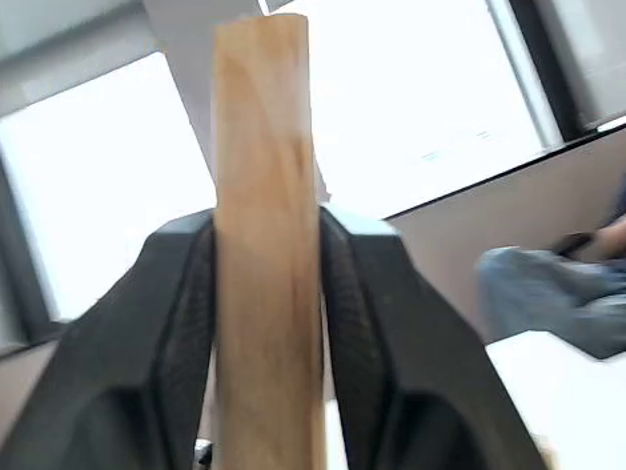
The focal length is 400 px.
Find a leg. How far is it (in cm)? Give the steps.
Location: (533, 289)
Edge pixels: (481, 296), (609, 277)
Size in the image = √((609 - 481)² + (296 - 277)²) = 129 px
True size ≈ 39.6 cm
Depth = focal length × true size / size in the image = 400 × 39.6 / 129 = 122.8 cm
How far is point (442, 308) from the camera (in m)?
0.065
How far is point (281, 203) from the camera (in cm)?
8.6
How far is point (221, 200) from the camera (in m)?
0.089
